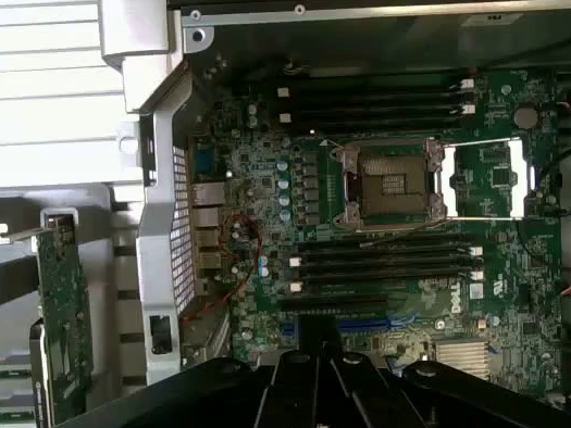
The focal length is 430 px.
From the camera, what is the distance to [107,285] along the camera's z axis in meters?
0.378

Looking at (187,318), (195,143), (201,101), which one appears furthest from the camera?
(195,143)

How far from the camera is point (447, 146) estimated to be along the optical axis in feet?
1.144

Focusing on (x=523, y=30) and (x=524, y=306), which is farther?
(x=524, y=306)

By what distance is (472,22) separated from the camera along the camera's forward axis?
25.0cm

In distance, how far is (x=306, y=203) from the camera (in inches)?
14.05

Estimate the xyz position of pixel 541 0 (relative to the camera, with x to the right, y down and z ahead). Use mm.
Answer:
(130, -109, 216)

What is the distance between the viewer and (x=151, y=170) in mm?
222

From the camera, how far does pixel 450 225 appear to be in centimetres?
35.9

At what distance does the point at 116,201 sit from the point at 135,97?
0.631 feet

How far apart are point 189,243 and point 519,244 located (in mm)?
272

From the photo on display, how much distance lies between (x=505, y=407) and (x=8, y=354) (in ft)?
1.371

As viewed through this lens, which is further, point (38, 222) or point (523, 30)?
point (38, 222)

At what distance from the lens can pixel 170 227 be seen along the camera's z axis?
8.30 inches

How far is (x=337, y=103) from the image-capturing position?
1.153 feet

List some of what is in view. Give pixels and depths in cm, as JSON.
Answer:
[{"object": "slatted counter", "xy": [24, 87], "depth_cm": 37.2}, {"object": "processor socket", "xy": [392, 185], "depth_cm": 35.6}, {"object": "motherboard", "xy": [262, 174], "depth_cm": 35.6}, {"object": "gpu", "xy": [65, 316], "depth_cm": 32.2}]

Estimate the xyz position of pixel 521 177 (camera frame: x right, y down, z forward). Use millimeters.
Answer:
(171, -26, 309)

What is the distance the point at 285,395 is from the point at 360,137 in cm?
28.9
